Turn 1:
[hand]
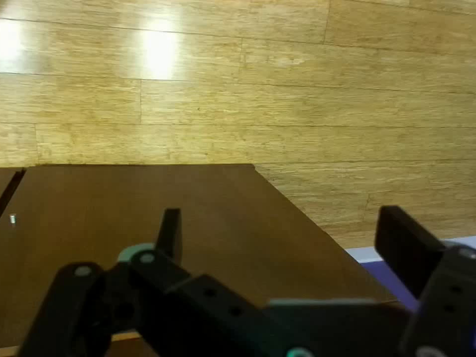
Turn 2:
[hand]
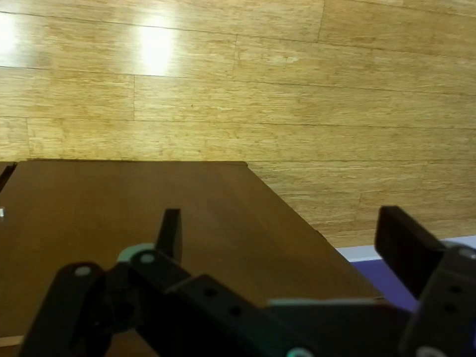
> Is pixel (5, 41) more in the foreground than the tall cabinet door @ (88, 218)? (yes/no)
no
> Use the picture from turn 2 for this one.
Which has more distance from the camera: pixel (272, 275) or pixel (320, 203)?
pixel (320, 203)
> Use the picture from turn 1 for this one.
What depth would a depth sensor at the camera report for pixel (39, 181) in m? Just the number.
0.962
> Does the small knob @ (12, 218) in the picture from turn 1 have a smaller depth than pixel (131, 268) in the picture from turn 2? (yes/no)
no
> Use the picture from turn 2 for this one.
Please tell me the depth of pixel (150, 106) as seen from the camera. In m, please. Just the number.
1.151
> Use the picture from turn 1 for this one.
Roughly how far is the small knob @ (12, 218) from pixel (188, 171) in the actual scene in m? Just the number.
0.556
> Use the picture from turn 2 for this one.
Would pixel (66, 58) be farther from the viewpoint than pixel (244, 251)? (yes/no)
yes
